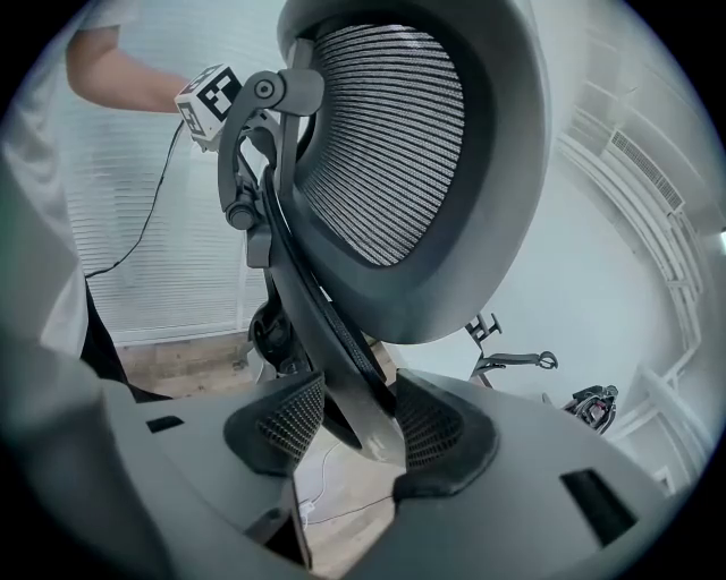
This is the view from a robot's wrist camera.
Guess how far the spot at column 461, row 364 is from the lens.
~0.603 metres

How far from the spot at column 205, row 293 is the spot at column 465, row 209?
~0.980 metres

Determine whether the spot at column 226, row 301 is positioned farther from the camera than the spot at column 432, row 356.
yes

How much distance lies between the spot at column 461, row 364 and the spot at column 505, row 305, point to point?
~1.751 metres

How far back from the lens is the spot at column 205, row 293?
~0.640 metres

Quick check: how far is the spot at column 432, row 356 from the spot at column 442, row 357?
~0.061 metres

